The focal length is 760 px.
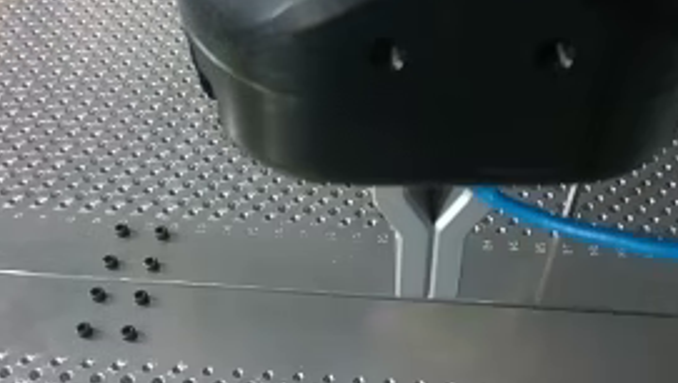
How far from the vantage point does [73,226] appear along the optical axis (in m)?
0.589

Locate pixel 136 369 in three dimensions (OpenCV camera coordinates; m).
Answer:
(-0.133, 0.117, 0.500)

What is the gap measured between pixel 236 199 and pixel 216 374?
16.0 cm

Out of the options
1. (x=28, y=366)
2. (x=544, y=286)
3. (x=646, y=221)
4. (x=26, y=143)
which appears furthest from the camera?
(x=26, y=143)

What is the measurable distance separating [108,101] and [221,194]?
159mm

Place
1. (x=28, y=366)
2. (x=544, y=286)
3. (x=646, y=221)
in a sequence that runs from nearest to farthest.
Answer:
(x=28, y=366) < (x=544, y=286) < (x=646, y=221)

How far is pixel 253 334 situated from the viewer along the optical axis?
0.518m

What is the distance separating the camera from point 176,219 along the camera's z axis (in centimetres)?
59.3

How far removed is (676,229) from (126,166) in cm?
44.2

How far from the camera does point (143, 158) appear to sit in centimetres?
64.0

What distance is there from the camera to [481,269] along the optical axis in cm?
55.5

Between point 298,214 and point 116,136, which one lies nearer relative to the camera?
point 298,214

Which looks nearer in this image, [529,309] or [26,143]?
[529,309]

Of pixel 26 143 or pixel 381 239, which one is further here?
pixel 26 143

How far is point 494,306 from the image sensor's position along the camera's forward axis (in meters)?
0.534

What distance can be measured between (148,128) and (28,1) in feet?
0.806

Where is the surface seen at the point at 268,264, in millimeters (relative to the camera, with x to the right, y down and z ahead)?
(-52, 54, 561)

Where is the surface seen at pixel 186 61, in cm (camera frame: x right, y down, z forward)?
(-14.3, -12.2, 73.2)

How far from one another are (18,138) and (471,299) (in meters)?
0.403

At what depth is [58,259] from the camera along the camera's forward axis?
0.566m

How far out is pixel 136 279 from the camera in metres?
0.553

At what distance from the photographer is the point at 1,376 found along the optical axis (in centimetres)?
49.9

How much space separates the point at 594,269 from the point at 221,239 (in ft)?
0.918
